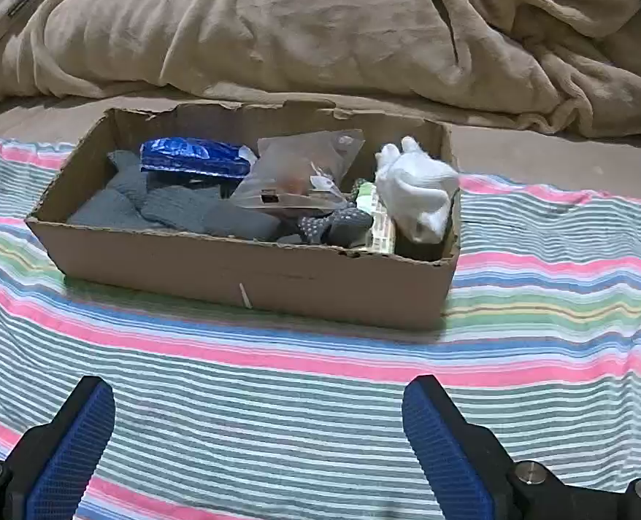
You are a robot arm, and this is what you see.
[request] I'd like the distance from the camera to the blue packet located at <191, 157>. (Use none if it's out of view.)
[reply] The depth is 26.5cm.
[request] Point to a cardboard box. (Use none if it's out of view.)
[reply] <257, 284>
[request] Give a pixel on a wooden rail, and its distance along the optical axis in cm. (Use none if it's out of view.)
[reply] none
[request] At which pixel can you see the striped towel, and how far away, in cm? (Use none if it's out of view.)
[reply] <302, 437>, 21.2cm
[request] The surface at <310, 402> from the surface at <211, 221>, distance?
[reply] That's roughly 11.6cm.
